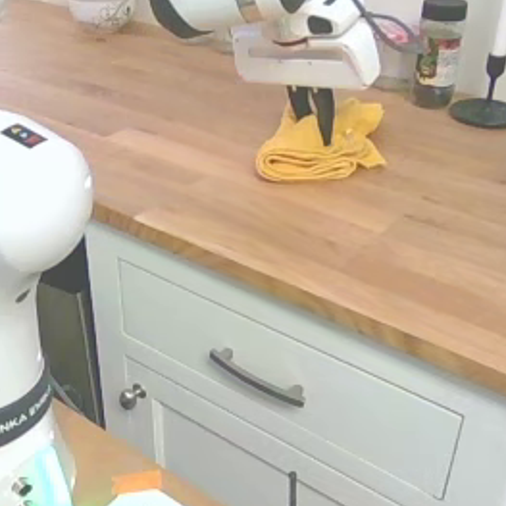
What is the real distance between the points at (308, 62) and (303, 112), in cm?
8.6
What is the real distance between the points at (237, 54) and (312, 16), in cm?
15.3
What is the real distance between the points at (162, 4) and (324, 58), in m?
0.220
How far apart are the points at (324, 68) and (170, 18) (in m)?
0.214
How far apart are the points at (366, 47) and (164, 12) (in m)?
0.245
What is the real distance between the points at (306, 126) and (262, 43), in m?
0.129
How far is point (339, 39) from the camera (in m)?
0.877
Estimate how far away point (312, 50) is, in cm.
92.6
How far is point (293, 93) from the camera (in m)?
0.996
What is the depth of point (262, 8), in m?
0.795
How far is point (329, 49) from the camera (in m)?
0.908
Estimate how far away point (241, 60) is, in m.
1.006
